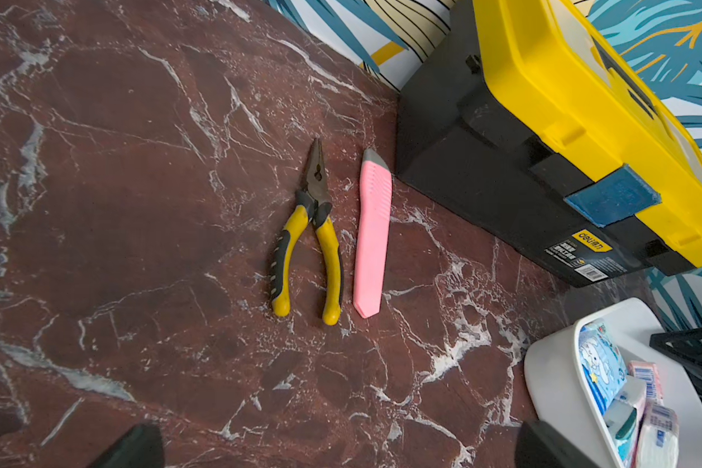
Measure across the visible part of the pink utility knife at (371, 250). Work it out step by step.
Physical size ≈ 15.3 cm
Opposite edges: (367, 317), (377, 154)
Size in pixels = √((377 - 367)² + (317 - 154)²) = 163 px
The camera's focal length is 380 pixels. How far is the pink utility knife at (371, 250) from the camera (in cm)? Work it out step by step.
Distance from the camera = focal length × physical size / size in pixels = 380 × 15.3 / 163 = 35.7 cm
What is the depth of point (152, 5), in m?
0.313
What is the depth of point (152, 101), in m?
0.276
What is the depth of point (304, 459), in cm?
23.2
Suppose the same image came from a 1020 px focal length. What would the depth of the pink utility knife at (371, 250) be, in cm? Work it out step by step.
Distance from the camera = focal length × physical size / size in pixels = 1020 × 15.3 / 163 = 95.7 cm
